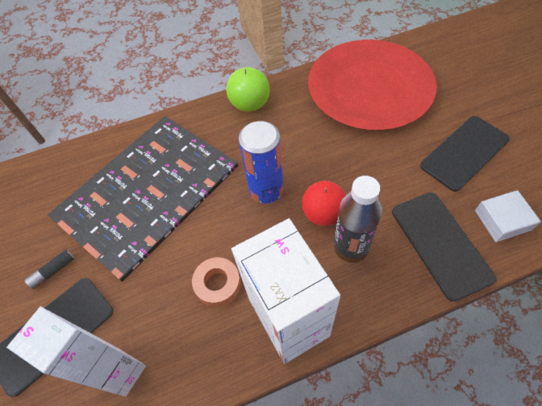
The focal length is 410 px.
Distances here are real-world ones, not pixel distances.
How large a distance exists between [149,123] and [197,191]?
182 mm

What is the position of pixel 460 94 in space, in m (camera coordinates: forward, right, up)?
(0.722, 0.333, 0.191)

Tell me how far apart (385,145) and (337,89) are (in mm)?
145

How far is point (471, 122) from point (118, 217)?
584 mm

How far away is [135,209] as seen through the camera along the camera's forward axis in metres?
0.631

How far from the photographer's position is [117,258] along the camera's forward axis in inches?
23.25

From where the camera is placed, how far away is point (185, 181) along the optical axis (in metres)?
0.651

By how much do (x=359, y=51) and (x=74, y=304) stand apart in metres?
0.639

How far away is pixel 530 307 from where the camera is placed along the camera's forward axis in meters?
1.192

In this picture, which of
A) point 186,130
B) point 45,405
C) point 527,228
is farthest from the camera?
point 186,130

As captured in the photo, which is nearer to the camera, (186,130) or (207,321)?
(207,321)

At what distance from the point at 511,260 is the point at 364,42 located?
46.6 centimetres

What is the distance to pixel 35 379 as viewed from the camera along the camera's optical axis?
51.9 centimetres

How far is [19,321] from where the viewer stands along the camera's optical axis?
22.22 inches

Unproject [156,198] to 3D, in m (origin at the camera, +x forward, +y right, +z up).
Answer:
(0.639, -0.176, 0.007)

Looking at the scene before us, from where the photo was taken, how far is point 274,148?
20.71 inches

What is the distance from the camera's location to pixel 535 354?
112.6 centimetres

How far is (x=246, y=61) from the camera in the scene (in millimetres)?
1797

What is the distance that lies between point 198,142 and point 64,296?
0.993 ft

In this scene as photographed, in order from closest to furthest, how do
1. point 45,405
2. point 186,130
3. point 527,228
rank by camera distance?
point 45,405 → point 527,228 → point 186,130

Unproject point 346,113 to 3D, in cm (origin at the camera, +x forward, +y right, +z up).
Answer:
(70.1, 12.8, 15.2)

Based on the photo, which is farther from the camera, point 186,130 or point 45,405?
point 186,130
